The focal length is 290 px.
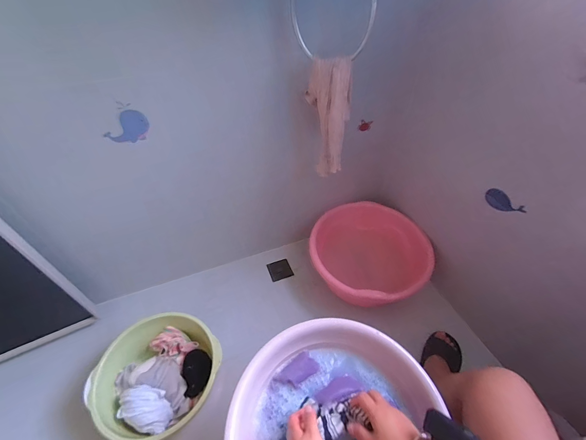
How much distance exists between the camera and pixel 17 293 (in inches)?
39.14

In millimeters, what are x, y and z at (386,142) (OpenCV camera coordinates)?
(430, -354, 1315)

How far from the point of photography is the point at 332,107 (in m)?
0.81

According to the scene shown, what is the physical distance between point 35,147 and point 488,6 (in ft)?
4.31

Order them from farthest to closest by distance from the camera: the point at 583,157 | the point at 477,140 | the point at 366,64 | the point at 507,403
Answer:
the point at 366,64 → the point at 477,140 → the point at 583,157 → the point at 507,403

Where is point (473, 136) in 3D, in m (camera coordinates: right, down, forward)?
(0.662, -0.307, 1.055)

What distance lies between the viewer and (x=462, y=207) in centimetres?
112.1

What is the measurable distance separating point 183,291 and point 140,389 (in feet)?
1.06

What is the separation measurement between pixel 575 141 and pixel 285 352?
0.92m

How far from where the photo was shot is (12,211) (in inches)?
30.25

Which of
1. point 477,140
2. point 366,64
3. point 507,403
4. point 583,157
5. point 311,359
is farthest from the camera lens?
point 366,64

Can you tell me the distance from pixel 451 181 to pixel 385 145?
323 millimetres

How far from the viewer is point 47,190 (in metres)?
0.81

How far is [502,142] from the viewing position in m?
0.97

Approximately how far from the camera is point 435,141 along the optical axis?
117.8cm

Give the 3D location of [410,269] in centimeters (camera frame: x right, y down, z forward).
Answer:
(47.3, 19.9, 115.2)

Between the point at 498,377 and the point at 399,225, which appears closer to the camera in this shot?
the point at 498,377

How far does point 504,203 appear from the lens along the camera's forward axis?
834mm

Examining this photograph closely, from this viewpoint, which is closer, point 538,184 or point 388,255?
point 538,184

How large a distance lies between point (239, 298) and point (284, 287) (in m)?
0.20

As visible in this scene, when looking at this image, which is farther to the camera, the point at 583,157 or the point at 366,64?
the point at 366,64

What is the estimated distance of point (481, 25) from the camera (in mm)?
880

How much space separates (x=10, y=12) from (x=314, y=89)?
0.69m
